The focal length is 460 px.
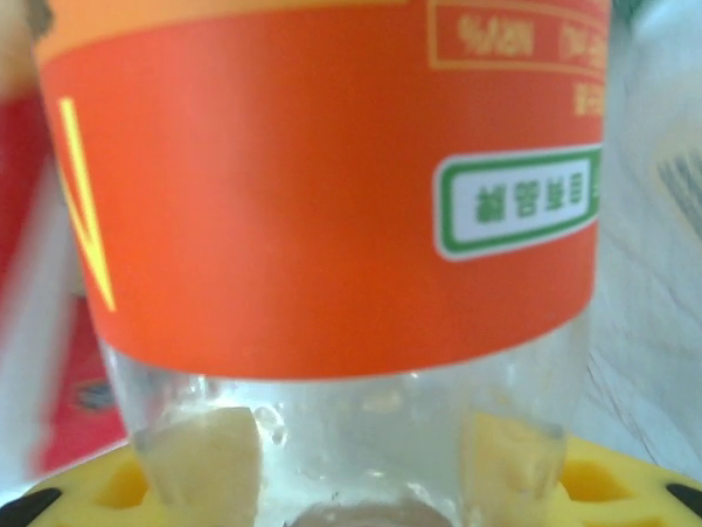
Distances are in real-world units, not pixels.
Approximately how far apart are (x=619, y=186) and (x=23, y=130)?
0.455 ft

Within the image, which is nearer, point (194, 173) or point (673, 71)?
point (194, 173)

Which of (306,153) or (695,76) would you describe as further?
(695,76)

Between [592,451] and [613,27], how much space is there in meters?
0.12

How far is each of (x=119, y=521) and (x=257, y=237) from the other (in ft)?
0.14

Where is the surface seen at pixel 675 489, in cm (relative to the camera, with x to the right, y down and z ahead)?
(4.4, 3.0, 6.1)

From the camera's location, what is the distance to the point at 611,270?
0.400 ft

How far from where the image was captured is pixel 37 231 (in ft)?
0.29

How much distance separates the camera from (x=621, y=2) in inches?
4.93

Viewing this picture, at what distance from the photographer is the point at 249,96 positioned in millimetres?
43

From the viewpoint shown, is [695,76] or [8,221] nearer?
[8,221]

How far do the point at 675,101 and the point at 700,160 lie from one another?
0.057 feet

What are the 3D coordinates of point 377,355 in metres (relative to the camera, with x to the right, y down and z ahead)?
(0.003, 0.010, 0.048)

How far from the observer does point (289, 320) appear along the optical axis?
47 millimetres

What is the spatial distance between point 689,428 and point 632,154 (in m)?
0.07

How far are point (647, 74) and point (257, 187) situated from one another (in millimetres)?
128

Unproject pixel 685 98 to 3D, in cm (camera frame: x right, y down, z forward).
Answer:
(9.0, -4.4, 12.3)

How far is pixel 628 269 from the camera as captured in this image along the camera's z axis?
12.2 centimetres

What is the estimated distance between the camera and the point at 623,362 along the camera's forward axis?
0.12 meters

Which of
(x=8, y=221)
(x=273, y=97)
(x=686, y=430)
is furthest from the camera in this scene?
(x=686, y=430)

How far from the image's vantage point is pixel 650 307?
12.1 centimetres

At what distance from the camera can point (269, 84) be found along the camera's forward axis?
43mm

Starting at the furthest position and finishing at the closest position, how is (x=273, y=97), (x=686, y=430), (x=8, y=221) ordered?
(x=686, y=430) → (x=8, y=221) → (x=273, y=97)
